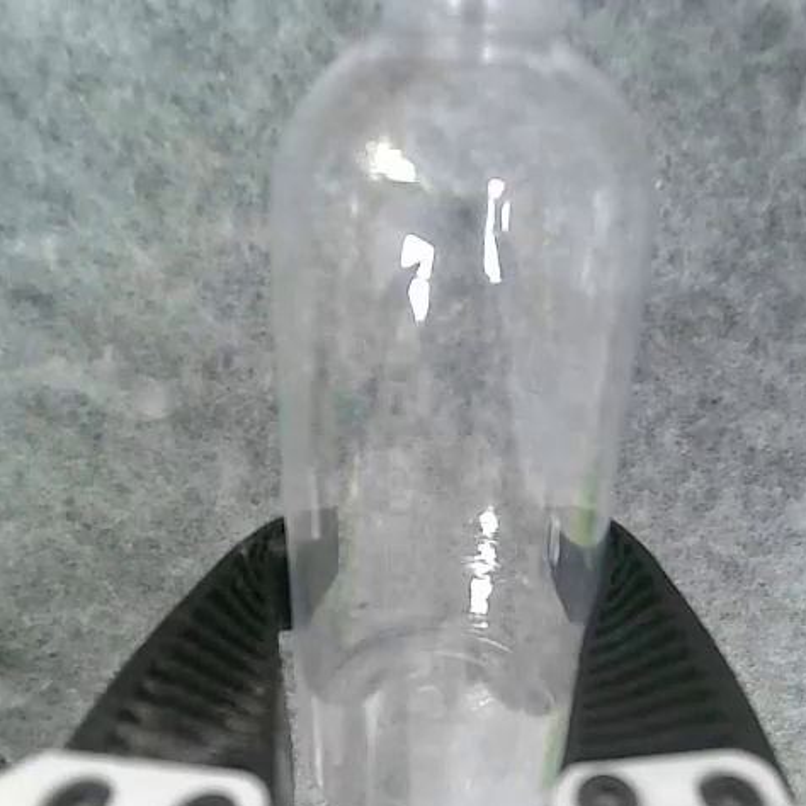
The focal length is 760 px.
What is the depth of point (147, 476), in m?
0.148
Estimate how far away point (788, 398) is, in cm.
15.6
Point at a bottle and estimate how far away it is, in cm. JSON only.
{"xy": [463, 186], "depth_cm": 12.2}
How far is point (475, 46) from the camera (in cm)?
11.7
